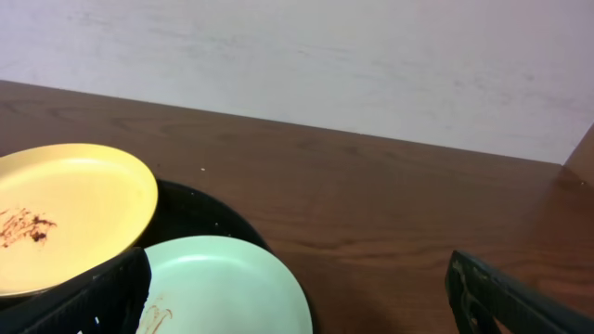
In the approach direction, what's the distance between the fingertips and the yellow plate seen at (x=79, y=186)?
Around 215 millimetres.
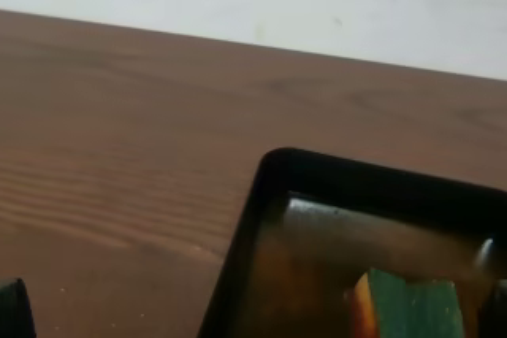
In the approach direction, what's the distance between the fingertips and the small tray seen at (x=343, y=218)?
Around 226 millimetres.
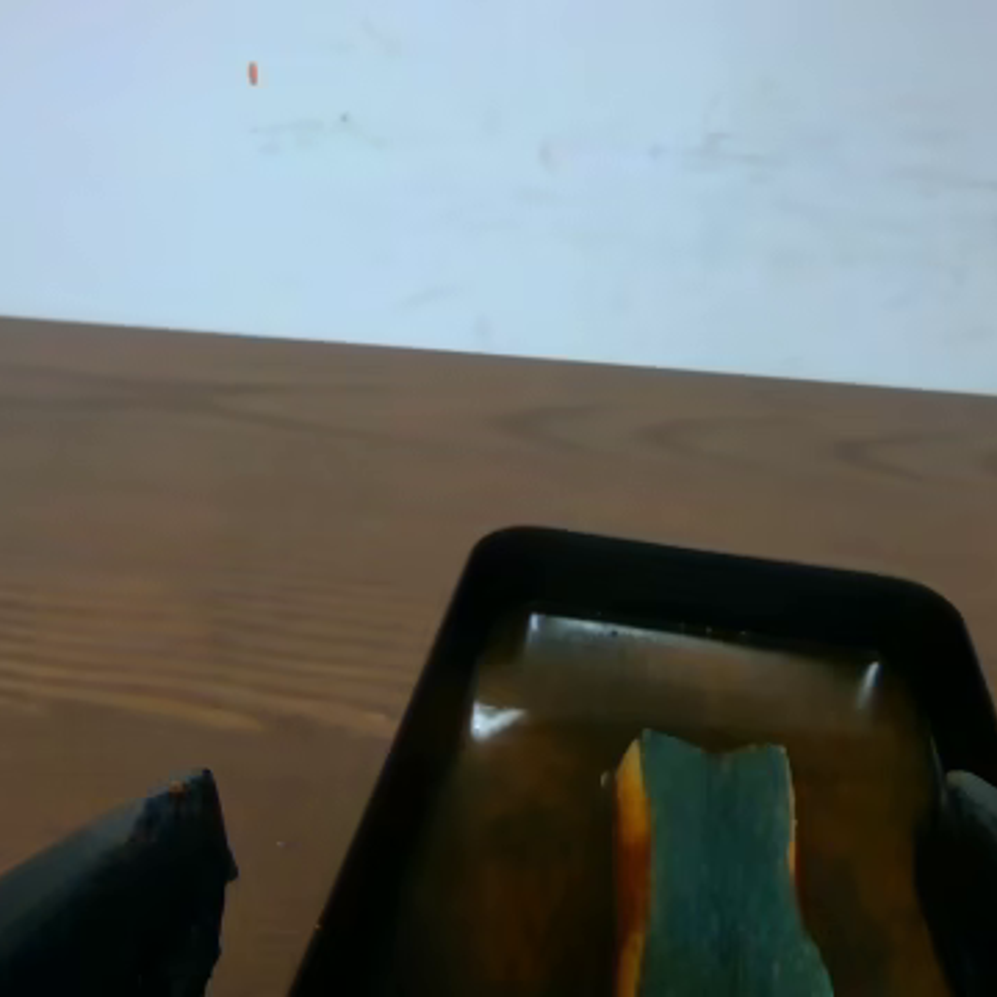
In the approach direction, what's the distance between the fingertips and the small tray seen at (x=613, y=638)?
Around 235 millimetres.
